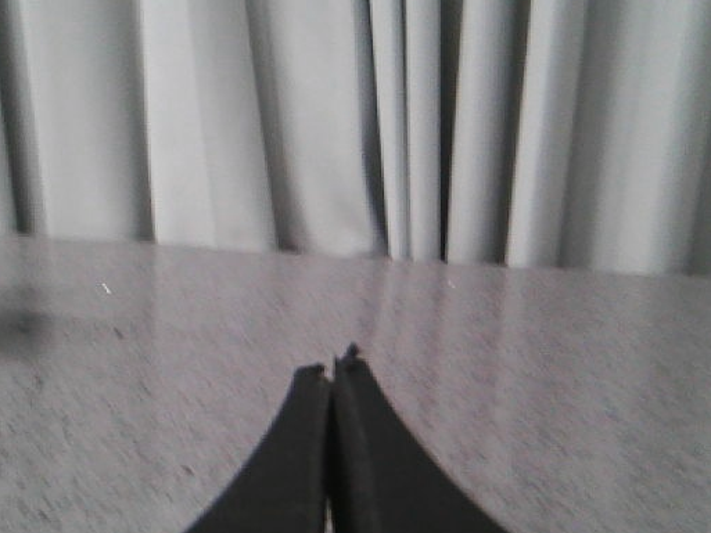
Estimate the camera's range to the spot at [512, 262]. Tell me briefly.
Approximately 676 millimetres.
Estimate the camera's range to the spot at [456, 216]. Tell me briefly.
Approximately 673 millimetres.
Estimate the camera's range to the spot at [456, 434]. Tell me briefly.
Approximately 371 millimetres.
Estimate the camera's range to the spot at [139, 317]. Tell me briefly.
Approximately 514 millimetres.
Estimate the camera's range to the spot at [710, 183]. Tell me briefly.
Approximately 653 millimetres.
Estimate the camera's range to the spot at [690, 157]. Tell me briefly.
Approximately 629 millimetres.
